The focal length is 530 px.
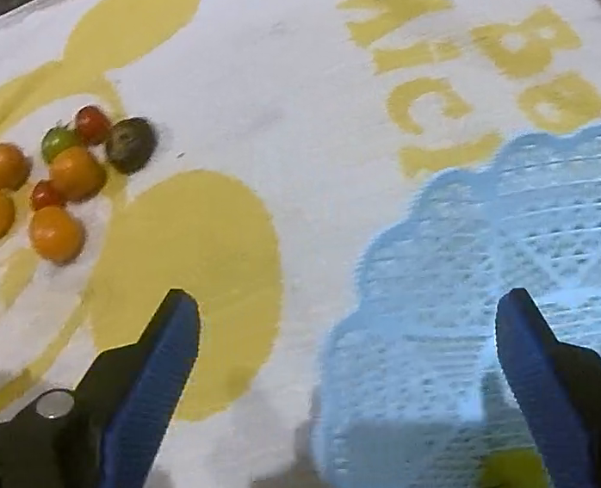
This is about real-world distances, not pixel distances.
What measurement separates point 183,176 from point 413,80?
0.529 ft

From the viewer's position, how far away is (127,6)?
1.527ft

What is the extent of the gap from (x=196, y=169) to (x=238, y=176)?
3.4 centimetres

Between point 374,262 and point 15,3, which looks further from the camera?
point 15,3

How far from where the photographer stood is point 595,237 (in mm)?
220

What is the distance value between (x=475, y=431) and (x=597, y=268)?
0.309ft

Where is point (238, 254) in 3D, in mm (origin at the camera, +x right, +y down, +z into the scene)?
(-36, 6, 302)

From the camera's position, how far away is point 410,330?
21.9 cm

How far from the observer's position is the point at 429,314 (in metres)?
0.223

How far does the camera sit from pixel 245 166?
0.328m

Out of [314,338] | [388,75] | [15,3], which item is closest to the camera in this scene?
[314,338]

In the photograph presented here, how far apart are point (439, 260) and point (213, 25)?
292 mm

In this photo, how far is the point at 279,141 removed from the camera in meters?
0.327

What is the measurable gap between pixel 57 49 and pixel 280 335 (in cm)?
38.7

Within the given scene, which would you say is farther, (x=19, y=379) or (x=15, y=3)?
(x=15, y=3)

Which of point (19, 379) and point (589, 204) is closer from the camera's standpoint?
point (589, 204)

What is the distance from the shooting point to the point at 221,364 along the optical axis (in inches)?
10.86

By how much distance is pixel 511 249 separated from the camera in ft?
0.749

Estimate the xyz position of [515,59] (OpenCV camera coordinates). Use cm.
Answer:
(13.1, -11.0, 28.9)

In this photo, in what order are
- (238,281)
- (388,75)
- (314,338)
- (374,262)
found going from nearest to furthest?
1. (374,262)
2. (314,338)
3. (238,281)
4. (388,75)

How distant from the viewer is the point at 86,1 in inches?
19.71

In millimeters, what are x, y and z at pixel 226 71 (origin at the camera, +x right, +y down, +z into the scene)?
(-55, -125, 371)

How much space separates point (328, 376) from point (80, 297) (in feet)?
0.678
